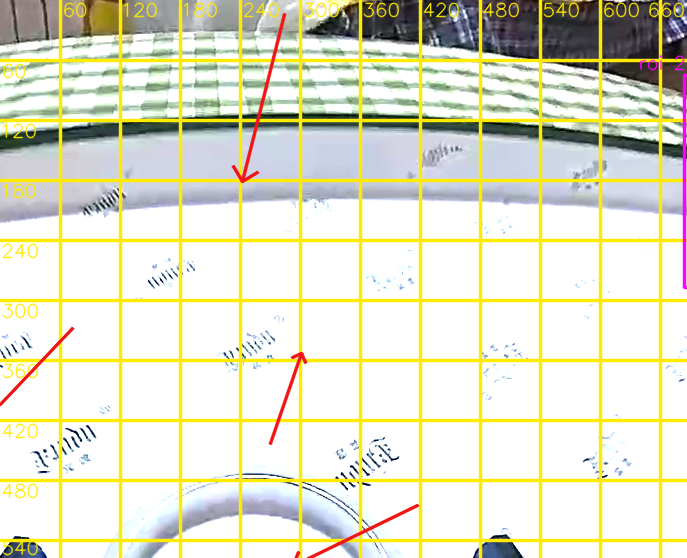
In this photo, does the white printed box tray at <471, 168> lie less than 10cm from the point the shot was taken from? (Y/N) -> N
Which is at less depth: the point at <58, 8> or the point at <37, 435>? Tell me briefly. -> Looks like the point at <37, 435>.
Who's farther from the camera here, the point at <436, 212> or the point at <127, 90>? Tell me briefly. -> The point at <127, 90> lies farther out.
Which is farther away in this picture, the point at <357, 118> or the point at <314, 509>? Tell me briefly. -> The more distant is the point at <357, 118>.
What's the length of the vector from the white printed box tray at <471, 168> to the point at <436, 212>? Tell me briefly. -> Somewhere around 2.4cm.
